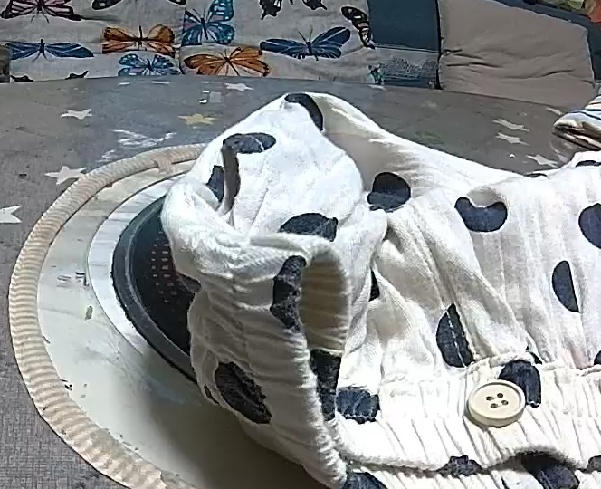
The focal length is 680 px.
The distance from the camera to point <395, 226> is 24 cm.
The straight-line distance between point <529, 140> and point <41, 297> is 43 cm.
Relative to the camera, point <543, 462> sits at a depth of 19 cm.
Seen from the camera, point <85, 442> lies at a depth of 18 cm.
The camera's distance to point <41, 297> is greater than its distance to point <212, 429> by 5 cm.
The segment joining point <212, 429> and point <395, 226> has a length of 10 cm.
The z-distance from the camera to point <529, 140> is 54 cm.
